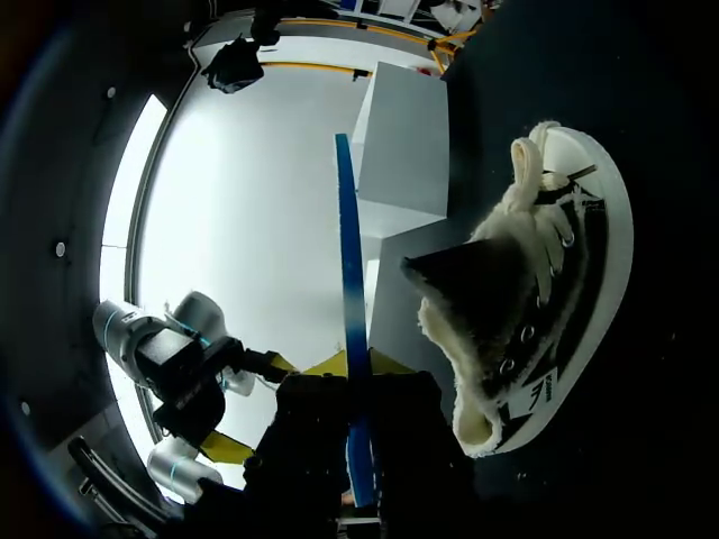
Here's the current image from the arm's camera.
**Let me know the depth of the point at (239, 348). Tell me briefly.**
0.22 m from the camera.

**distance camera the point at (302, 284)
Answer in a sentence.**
The point at (302, 284) sits about 1.53 m away.

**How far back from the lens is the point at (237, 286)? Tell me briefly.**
Depth: 1.46 m.

